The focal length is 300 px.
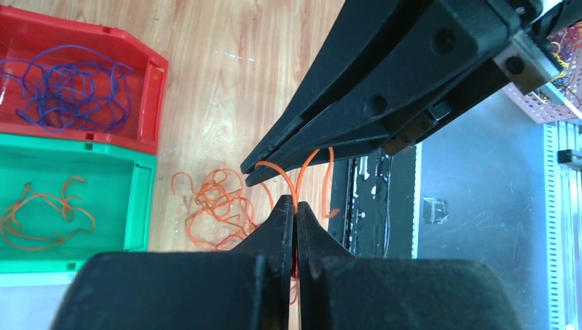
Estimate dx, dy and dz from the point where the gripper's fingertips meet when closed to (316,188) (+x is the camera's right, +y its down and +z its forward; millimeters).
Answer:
(31, 12, 298)

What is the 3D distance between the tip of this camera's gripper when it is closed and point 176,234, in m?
0.278

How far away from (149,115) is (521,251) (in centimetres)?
69.6

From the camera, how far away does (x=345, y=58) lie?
11.8 cm

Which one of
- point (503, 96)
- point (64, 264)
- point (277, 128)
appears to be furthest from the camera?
point (503, 96)

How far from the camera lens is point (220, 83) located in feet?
1.360

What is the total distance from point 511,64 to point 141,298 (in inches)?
4.74

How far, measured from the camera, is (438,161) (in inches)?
20.89

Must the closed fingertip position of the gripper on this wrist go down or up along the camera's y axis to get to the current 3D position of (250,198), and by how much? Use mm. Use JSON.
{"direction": "down", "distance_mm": 23}

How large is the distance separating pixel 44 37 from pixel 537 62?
0.412 m

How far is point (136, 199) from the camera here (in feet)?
1.063

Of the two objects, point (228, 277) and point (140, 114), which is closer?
point (228, 277)

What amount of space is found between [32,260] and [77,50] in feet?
0.728

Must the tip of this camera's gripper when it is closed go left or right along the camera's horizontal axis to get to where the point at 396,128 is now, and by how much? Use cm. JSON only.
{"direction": "right", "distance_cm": 5.0}

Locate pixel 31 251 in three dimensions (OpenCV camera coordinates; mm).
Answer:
(-270, 86, 299)

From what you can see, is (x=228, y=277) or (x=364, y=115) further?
(x=364, y=115)

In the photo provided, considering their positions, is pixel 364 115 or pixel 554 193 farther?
pixel 554 193

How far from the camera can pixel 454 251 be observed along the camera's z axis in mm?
520

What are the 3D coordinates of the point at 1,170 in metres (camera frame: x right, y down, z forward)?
(-0.319, 0.003, 0.318)

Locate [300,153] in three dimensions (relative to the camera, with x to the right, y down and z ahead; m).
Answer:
(0.002, -0.007, 0.146)

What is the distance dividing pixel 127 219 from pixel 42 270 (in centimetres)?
8.0

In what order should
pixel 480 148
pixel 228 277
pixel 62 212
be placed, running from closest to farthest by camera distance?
pixel 228 277 < pixel 62 212 < pixel 480 148

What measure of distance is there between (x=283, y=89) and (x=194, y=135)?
149 mm

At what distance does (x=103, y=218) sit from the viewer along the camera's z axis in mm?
345

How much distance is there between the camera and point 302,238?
93 mm

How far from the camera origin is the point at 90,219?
34.0 cm

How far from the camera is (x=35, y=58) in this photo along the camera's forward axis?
33.2 centimetres
